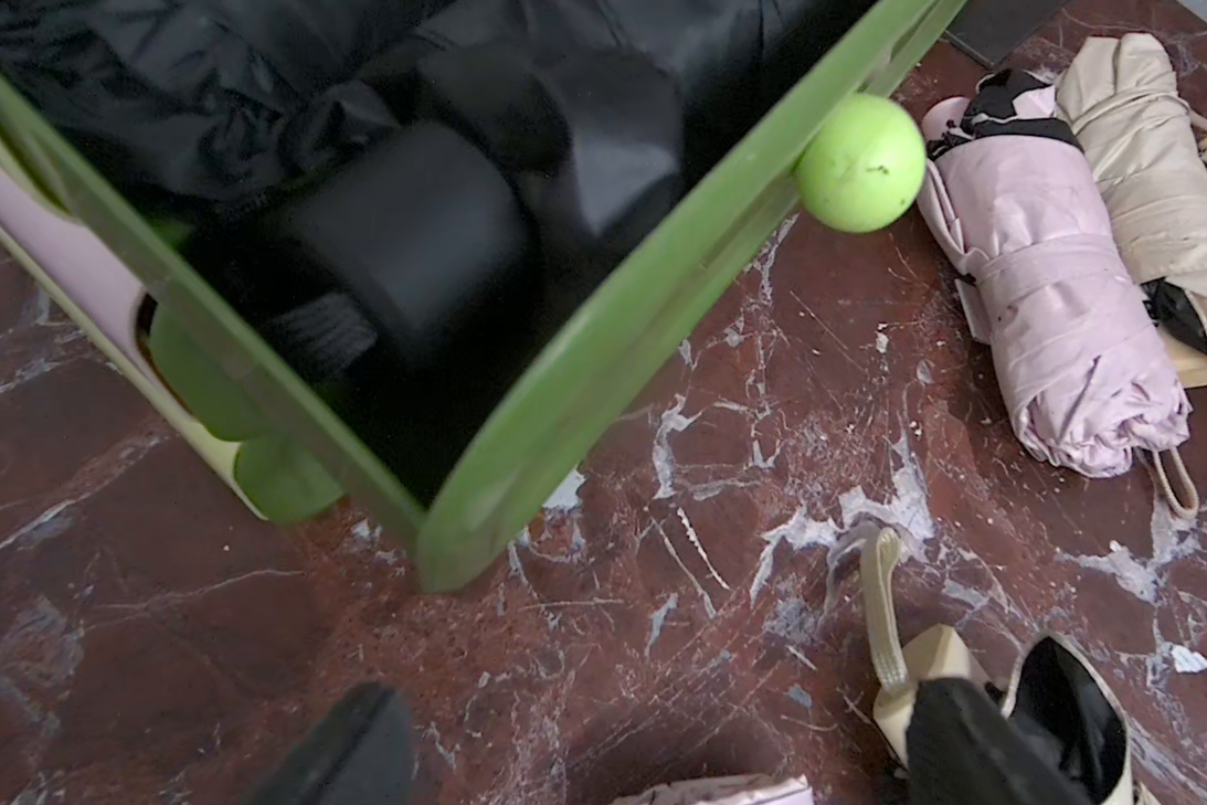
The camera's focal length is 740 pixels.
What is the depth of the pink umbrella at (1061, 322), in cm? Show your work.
True span ≈ 16.9 cm
Opposite edges: (967, 98), (1124, 471)
Span in the image = √((1124 − 967)² + (471 − 98)²) = 405 px
Depth = focal length × true span / span in the image = 740 × 16.9 / 405 = 30.9 cm
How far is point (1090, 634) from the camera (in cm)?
28.5
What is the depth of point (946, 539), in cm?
29.5
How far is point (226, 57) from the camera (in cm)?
10.7
